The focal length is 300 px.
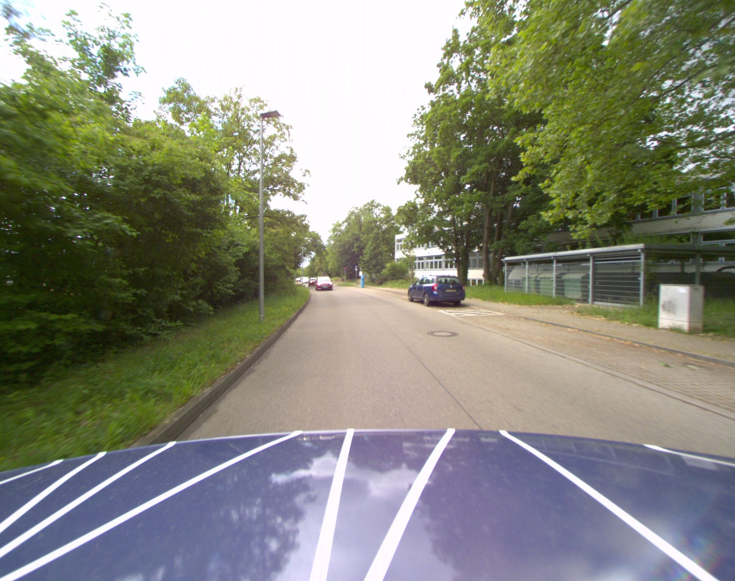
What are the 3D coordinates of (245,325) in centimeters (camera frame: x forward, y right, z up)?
(876, -369, -105)

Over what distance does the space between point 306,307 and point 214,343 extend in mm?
9324

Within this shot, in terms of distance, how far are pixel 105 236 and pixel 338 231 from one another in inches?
2942

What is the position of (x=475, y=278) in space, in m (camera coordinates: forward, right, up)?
(43.42, 15.29, 1.82)

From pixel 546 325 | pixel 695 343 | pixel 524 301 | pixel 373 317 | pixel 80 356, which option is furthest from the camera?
pixel 524 301

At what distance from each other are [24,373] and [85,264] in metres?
2.26

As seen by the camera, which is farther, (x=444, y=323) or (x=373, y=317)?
(x=373, y=317)

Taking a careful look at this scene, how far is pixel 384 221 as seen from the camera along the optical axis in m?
67.2

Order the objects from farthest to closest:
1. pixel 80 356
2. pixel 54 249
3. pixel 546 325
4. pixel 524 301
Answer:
pixel 524 301
pixel 546 325
pixel 80 356
pixel 54 249

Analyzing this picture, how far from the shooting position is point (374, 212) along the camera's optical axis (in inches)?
2819

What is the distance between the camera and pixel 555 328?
29.4 ft

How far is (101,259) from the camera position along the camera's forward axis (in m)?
5.61

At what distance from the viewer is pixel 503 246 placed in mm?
24347

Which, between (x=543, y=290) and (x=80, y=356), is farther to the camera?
(x=543, y=290)

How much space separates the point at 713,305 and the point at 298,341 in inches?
490

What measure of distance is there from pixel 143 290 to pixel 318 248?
44.3 meters

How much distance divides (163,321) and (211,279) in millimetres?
2934

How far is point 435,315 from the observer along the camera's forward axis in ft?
40.8

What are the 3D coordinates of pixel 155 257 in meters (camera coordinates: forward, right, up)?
(6.22, -4.64, 0.73)

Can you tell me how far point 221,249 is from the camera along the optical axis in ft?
36.1

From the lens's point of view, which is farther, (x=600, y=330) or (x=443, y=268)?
(x=443, y=268)

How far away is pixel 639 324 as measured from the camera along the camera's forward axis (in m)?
8.33

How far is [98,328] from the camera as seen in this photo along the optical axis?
5.34 meters
